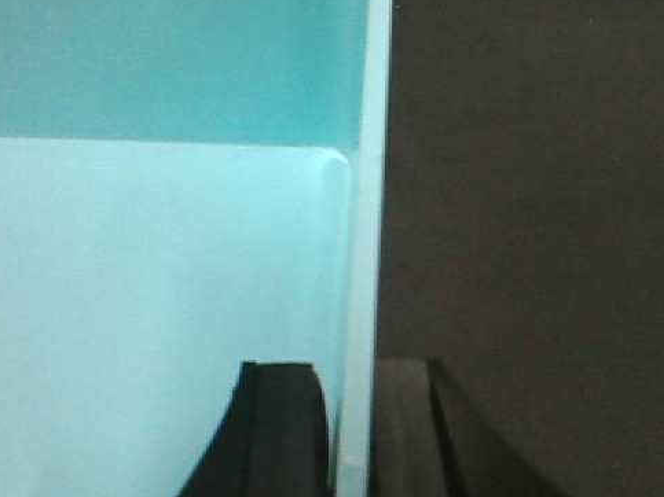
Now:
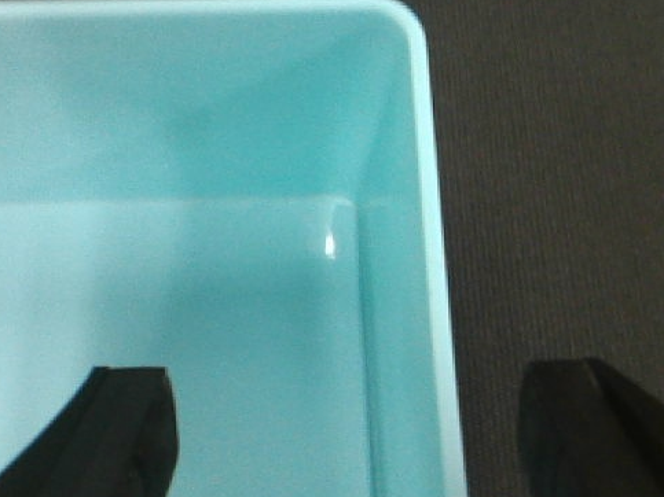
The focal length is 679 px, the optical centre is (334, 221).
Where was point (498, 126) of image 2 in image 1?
[463, 340]
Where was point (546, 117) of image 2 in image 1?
[487, 337]
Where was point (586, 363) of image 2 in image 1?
on the gripper
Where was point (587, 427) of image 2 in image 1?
on the gripper
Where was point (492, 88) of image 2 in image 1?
[462, 322]
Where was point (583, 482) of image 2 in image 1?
on the gripper
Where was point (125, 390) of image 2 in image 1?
on the gripper
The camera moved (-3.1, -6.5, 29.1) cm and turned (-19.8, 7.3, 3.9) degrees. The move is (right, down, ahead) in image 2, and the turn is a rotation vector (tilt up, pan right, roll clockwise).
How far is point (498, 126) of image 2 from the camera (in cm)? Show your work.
Match in image 1: (463, 340)
Lens distortion: small
With the camera's turn undone = (463, 340) rotated by (19.8, -7.3, -3.9) degrees = (374, 97)
Parallax in x = 374 − 498 = -124 px
Pixels from centre = 374 − 334 = 40 px
Depth = (focal length × move right − pixels from centre × move ahead) ÷ parallax = (679 × (-3.1) − 40 × 29.1) ÷ (-124) = (-2104.9 − 1164) ÷ (-124) = -3268.9 ÷ (-124) = 26.4 cm
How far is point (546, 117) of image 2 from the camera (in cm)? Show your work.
Match in image 1: (487, 337)
Lens distortion: small
With the camera's turn undone = (487, 337) rotated by (19.8, -7.3, -3.9) degrees = (397, 92)
Parallax in x = 397 − 546 = -149 px
Pixels from centre = 397 − 334 = 63 px
Depth = (focal length × move right − pixels from centre × move ahead) ÷ parallax = (679 × (-3.1) − 63 × 29.1) ÷ (-149) = (-2104.9 − 1833.3) ÷ (-149) = -3938.2 ÷ (-149) = 26.4 cm
